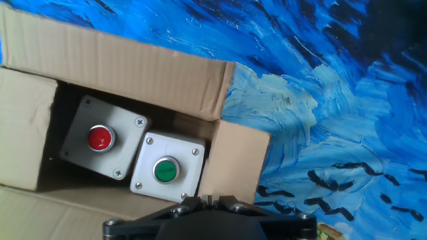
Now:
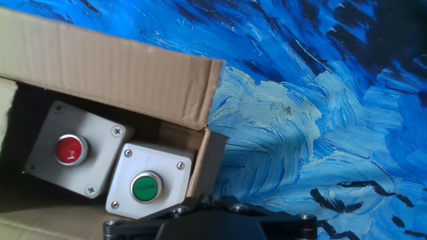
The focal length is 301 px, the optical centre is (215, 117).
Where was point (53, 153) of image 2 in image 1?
[86, 141]
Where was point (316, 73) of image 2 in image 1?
[313, 66]
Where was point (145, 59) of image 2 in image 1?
[168, 61]
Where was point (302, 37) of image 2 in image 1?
[300, 34]
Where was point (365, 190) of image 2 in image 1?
[357, 171]
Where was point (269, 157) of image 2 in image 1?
[271, 142]
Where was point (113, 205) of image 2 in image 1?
[136, 186]
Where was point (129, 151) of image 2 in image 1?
[150, 138]
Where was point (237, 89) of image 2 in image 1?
[241, 82]
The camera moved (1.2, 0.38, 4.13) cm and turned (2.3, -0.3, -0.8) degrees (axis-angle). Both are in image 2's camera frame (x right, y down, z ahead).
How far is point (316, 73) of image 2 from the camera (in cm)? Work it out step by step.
Match in image 1: (313, 66)
Lens distortion: small
With the camera's turn undone = (313, 66) rotated by (-2.3, 0.3, 0.8) degrees = (315, 80)
Parallax in y = 80 − 73 = 7 px, too small to triangulate
Depth ≈ 38.4 cm
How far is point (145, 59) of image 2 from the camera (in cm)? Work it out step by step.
Match in image 1: (168, 61)
Lens distortion: small
With the camera's turn undone = (168, 61) rotated by (-2.3, 0.3, 0.8) degrees = (171, 73)
Parallax in x = 171 − 145 = 26 px
Pixels from centre = 171 − 215 = -44 px
Depth = (focal length × move right − pixels from centre × move ahead) ÷ parallax = (301 × 1.2 − (-44) × 4.13) ÷ 26 = (361.2 − (-181.72)) ÷ 26 = 542.92 ÷ 26 = 20.9 cm
